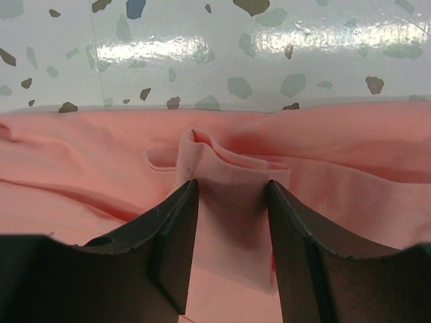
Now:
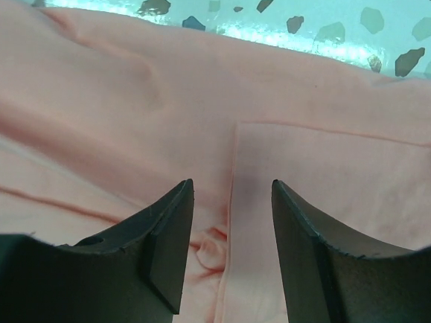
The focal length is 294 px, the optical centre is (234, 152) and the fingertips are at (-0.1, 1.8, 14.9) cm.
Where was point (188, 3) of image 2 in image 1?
[89, 104]
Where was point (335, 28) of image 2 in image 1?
[208, 101]
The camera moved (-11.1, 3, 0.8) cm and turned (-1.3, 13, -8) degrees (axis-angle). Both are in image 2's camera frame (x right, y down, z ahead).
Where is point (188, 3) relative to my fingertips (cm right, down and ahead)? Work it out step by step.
Same point in image 1: (89, 104)
Lens distortion: small
Corrected for the turn = (89, 104) rotated by (1.3, -13, 8) degrees = (4, 61)
Shift in x = 4 − 188 = -184 px
Pixels from centre = 4 − 234 = -230 px
Depth = (focal length × move right − pixels from centre × move ahead) ÷ shift = (294 × (-11.1) − (-230) × 0.8) ÷ (-184) = (-3263.4 − (-184)) ÷ (-184) = -3079.4 ÷ (-184) = 16.7 cm
Right of the camera = (x − centre x) × depth ÷ focal length = (188 − 234) × 16.7 ÷ 294 = -2.6 cm
Down from the camera = (y − centre y) × depth ÷ focal length = (3 − 152) × 16.7 ÷ 294 = -8.5 cm
Offset = (right, down, depth) − fingertips = (-2.6, -8.5, 16.7) − (-0.1, 1.8, 14.9) = (-2.5, -10.3, 1.8) cm
Would closing now pinch that exact spot? no
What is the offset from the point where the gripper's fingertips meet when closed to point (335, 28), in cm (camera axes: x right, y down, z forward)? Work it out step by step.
Same point in image 1: (208, 101)
Lens distortion: small
Corrected for the turn = (208, 101) rotated by (1.3, -13, 8) degrees = (147, 84)
Shift in x = 147 − 335 = -188 px
Pixels from centre = 147 − 234 = -87 px
Depth = (focal length × move right − pixels from centre × move ahead) ÷ shift = (294 × (-11.1) − (-87) × 0.8) ÷ (-188) = (-3263.4 − (-69.6)) ÷ (-188) = -3193.8 ÷ (-188) = 17.0 cm
Right of the camera = (x − centre x) × depth ÷ focal length = (335 − 234) × 17.0 ÷ 294 = 5.8 cm
Down from the camera = (y − centre y) × depth ÷ focal length = (28 − 152) × 17.0 ÷ 294 = -7.2 cm
Offset = (right, down, depth) − fingertips = (5.8, -7.2, 17.0) − (-0.1, 1.8, 14.9) = (5.9, -9.0, 2.1) cm
Would closing now pinch that exact spot? no
